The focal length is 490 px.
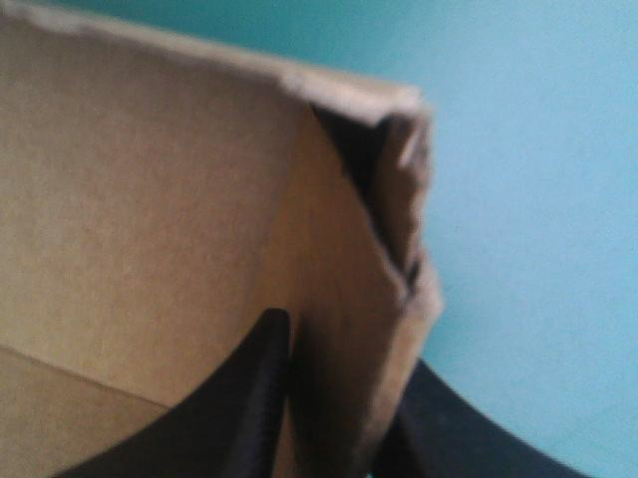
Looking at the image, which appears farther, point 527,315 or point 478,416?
point 527,315

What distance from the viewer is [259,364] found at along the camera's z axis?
9.1cm

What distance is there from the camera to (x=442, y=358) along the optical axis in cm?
23.2

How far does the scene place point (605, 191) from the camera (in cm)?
22.8

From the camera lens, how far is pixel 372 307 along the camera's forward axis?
8.0cm

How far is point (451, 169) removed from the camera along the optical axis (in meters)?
0.23

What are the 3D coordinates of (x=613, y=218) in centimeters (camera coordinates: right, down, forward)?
(13.6, 0.1, 22.8)

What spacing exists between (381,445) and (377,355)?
0.061ft

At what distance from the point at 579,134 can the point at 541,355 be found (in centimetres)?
10.3

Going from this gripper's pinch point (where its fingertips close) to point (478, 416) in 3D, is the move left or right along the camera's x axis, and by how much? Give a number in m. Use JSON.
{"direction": "right", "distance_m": 0.024}

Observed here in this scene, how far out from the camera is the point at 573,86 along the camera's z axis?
0.23m

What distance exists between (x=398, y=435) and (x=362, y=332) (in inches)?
0.65

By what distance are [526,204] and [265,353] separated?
17.6 centimetres

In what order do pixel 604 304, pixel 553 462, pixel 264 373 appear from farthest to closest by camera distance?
pixel 604 304
pixel 264 373
pixel 553 462

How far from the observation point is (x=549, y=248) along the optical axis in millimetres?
231

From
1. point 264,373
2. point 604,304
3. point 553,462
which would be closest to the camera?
point 553,462

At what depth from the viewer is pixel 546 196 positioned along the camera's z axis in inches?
9.05

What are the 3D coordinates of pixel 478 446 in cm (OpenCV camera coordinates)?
(2.2, 3.1, 6.7)

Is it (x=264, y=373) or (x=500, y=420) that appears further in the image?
(x=500, y=420)

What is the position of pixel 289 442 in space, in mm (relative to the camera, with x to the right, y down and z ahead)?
(-7, 53, 116)

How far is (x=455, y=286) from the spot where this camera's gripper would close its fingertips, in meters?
0.13

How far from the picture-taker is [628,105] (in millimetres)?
226

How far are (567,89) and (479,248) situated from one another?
0.08m

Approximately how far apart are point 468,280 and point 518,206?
4.2 centimetres

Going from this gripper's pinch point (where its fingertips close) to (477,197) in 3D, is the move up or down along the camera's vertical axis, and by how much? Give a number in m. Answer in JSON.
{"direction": "up", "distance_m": 0.041}

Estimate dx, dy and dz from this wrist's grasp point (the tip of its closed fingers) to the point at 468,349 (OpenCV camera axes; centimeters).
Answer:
(6.9, 3.0, 10.9)
